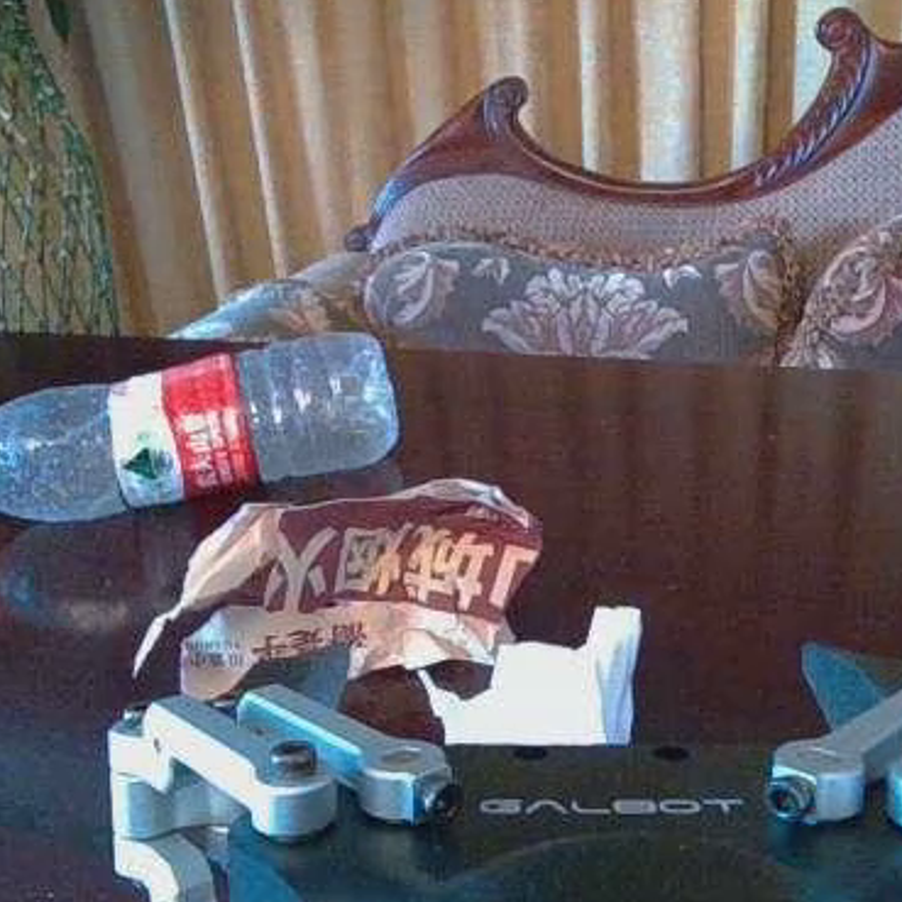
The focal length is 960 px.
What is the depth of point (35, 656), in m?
0.32
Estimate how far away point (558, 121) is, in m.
2.19
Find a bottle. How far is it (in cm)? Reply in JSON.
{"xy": [289, 409], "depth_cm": 40.4}
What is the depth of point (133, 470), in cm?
38.7
